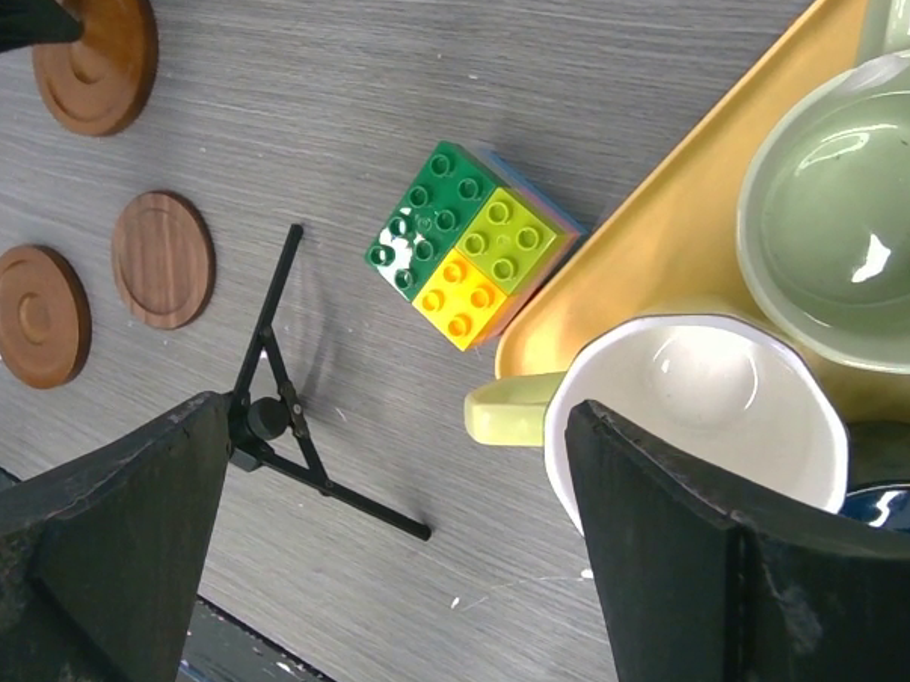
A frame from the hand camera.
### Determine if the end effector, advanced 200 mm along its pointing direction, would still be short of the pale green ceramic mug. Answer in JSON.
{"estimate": false}

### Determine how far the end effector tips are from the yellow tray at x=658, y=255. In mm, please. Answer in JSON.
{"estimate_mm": 188}

